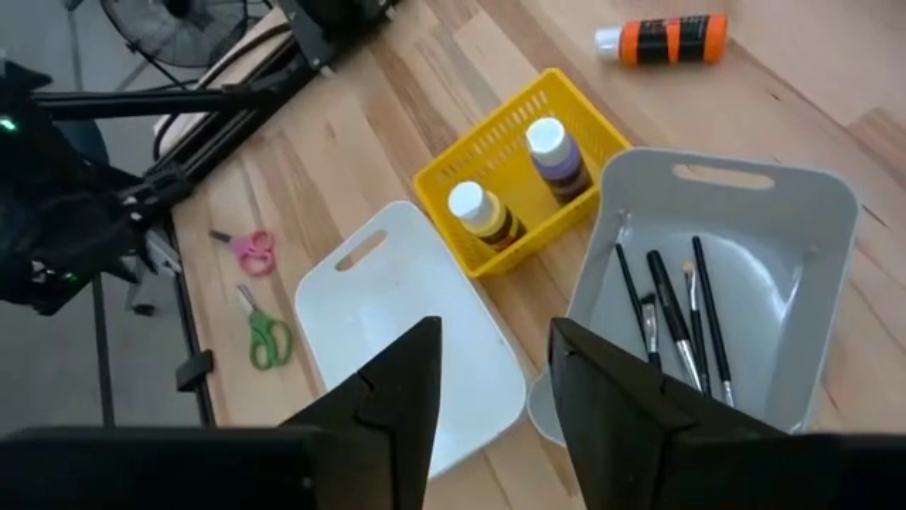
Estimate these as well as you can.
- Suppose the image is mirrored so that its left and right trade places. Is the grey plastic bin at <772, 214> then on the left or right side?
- Left
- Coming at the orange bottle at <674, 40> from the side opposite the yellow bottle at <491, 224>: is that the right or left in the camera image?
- Right
